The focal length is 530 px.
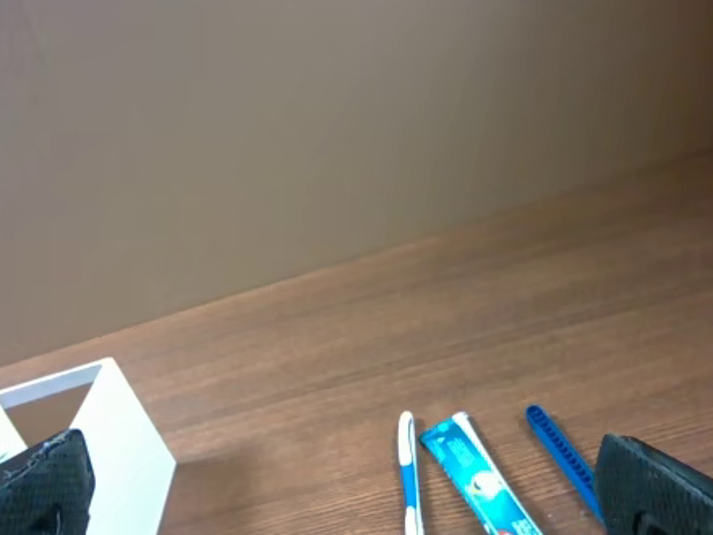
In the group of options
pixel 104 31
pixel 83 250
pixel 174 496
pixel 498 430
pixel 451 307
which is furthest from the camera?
pixel 83 250

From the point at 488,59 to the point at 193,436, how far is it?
46.4 centimetres

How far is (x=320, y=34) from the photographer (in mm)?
525

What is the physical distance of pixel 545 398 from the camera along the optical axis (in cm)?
34.4

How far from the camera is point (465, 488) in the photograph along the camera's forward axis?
28.6 cm

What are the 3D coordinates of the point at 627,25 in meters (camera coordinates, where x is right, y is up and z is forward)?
(0.287, 0.256, 0.550)

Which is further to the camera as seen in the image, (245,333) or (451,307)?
(245,333)

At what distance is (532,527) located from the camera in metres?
0.248

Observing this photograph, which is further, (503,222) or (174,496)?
(503,222)

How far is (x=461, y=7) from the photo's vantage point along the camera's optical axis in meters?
0.527

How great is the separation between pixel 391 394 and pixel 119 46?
0.423 m

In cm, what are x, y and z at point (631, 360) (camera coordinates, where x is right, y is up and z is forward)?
(18.4, -6.3, 35.1)

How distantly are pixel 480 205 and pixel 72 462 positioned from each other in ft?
1.895

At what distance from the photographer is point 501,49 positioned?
0.548m

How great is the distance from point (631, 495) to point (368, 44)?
522mm

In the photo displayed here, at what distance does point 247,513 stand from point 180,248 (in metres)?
0.354

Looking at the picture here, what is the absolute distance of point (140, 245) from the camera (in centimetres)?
60.1

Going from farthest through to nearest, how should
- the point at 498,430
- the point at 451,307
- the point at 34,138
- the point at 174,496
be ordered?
the point at 34,138 → the point at 451,307 → the point at 174,496 → the point at 498,430

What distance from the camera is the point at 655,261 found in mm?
444

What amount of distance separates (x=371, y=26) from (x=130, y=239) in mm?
351

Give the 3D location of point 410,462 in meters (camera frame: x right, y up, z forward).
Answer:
(0.033, -0.117, 0.316)

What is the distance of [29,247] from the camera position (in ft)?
1.933

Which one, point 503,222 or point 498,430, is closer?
point 498,430
